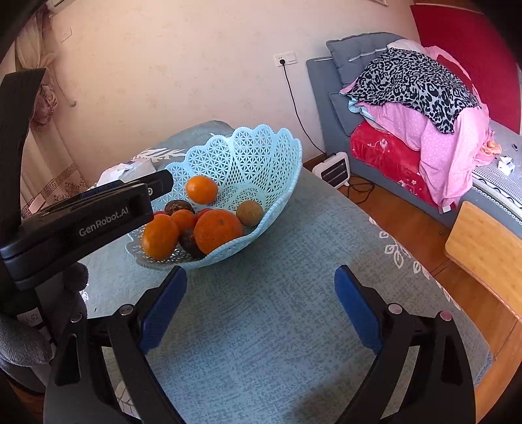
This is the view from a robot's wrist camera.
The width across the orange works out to 41 millimeters.
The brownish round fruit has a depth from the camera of 189 millimeters.
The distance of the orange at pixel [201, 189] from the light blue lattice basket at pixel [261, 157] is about 87 millimeters.
